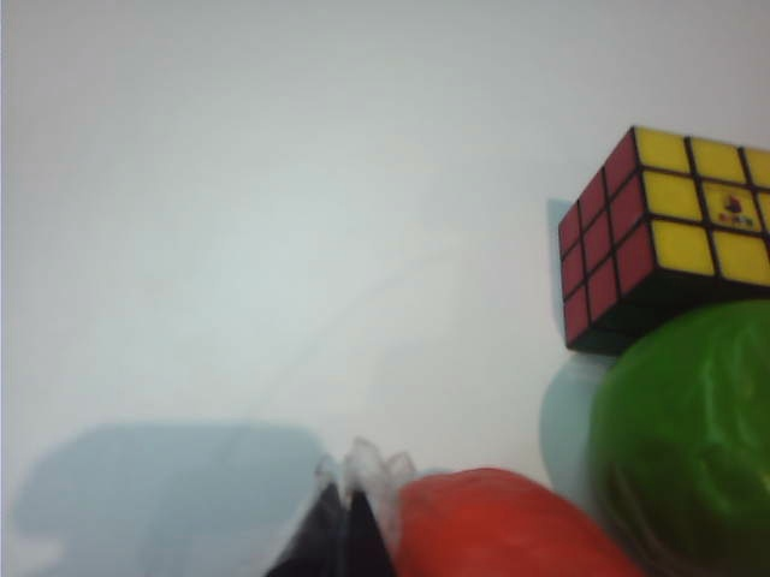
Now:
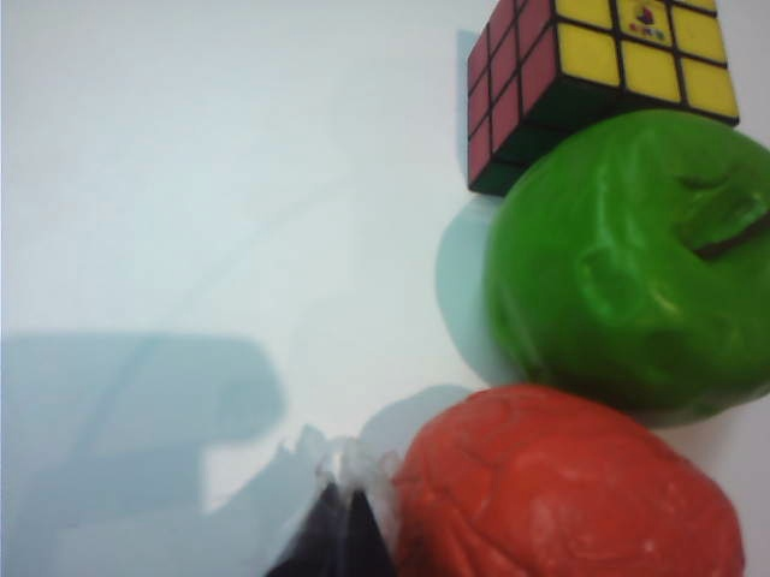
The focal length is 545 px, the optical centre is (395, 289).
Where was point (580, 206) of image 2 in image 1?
[689, 399]
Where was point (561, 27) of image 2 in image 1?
[654, 223]
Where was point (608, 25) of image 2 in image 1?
[698, 218]
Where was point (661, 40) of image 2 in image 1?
[750, 226]
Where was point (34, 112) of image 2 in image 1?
[199, 293]
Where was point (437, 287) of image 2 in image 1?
[542, 447]
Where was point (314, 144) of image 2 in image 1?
[425, 311]
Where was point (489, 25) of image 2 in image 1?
[579, 203]
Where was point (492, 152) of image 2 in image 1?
[591, 320]
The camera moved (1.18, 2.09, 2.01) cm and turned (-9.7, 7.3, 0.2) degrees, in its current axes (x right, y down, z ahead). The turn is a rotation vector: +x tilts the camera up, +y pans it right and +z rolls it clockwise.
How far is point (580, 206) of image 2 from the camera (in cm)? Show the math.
In image 1: (689, 399)
Lens distortion: small
With the camera's turn undone = (689, 399) rotated by (9.7, -7.3, -0.2) degrees = (600, 301)
Parallax in y = 301 - 206 = 95 px
Pixels from centre = 301 - 289 = 12 px
Depth = (focal length · move down - pixels from centre · move ahead) / parallax = (545 · 2.09 - 12 · 2.01) / 95 = (1139.05 - 24.12) / 95 = 1114.93 / 95 = 11.7 cm
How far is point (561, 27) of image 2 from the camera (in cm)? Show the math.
In image 1: (654, 223)
Lens distortion: small
With the camera's turn undone = (654, 223) rotated by (9.7, -7.3, -0.2) degrees = (580, 132)
Parallax in y = 132 - 27 = 105 px
Pixels from centre = 132 - 289 = -157 px
Depth = (focal length · move down - pixels from centre · move ahead) / parallax = (545 · 2.09 - (-157) · 2.01) / 105 = (1139.05 - (-315.57)) / 105 = 1454.62 / 105 = 13.9 cm
